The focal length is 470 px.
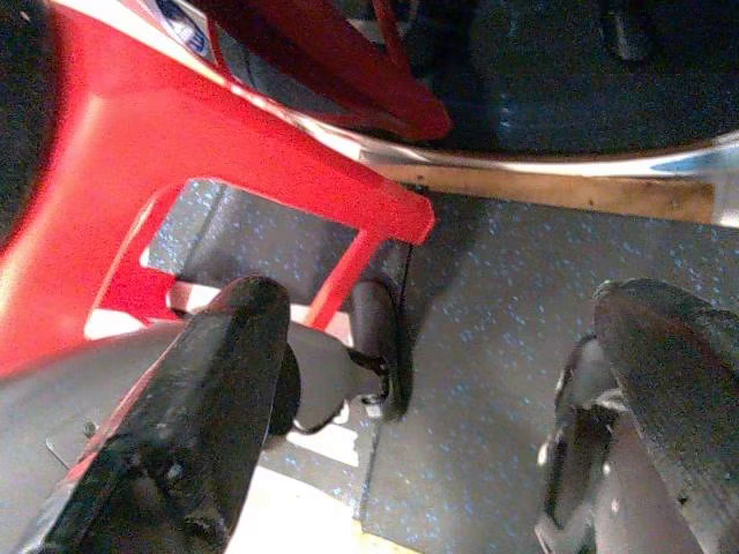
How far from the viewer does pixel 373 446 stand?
0.684 metres

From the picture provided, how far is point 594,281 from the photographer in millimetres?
585

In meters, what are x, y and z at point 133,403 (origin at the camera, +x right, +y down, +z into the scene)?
(-0.031, 0.017, 0.061)

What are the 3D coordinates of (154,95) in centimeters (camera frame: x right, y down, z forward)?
(-13.4, -11.0, 28.8)

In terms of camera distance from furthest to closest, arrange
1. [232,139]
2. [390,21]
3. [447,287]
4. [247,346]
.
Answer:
[447,287] > [390,21] > [232,139] > [247,346]

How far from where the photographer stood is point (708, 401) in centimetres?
6.7

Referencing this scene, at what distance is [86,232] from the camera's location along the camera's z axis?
0.995 feet

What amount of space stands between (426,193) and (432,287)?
0.138m

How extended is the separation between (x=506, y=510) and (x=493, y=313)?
25.5cm

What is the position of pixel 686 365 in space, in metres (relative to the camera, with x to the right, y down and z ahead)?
(0.048, 0.014, 0.071)

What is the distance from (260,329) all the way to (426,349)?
588mm

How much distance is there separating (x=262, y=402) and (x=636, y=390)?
6.7cm

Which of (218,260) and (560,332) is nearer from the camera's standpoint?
(560,332)

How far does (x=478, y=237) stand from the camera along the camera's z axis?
636 millimetres

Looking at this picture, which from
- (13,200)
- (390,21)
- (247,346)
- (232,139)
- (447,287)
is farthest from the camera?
(447,287)

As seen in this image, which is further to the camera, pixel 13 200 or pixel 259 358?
pixel 13 200

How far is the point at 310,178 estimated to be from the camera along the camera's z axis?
0.429 meters

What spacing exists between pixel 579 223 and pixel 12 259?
581 millimetres

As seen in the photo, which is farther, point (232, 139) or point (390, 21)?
point (390, 21)

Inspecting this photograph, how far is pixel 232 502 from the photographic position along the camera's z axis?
0.068 metres

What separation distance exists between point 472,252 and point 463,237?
25mm

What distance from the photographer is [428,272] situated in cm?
65.7

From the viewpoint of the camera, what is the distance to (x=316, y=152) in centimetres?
42.4
